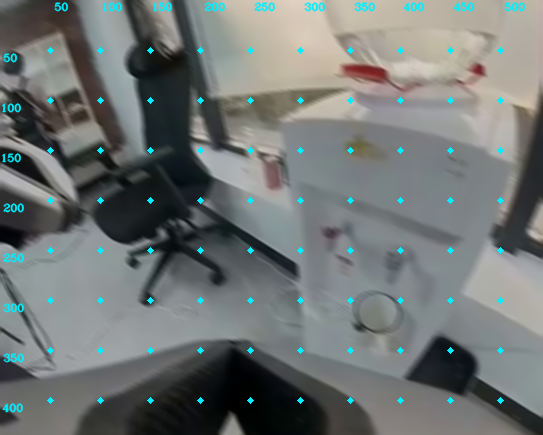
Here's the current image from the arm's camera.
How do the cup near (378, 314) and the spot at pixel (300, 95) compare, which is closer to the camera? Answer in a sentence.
The cup near (378, 314) is nearer the lens.
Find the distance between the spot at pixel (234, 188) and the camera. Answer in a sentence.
That's 124.5 centimetres.
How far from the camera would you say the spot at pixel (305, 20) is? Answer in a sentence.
The spot at pixel (305, 20) sits about 88.1 centimetres away.
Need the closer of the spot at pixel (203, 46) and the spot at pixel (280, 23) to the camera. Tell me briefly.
The spot at pixel (280, 23), it seems.
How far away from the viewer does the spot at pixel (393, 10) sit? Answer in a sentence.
I'd say 21.8 centimetres.
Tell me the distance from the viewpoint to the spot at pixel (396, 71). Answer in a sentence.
It's roughly 27.1 centimetres from the lens.
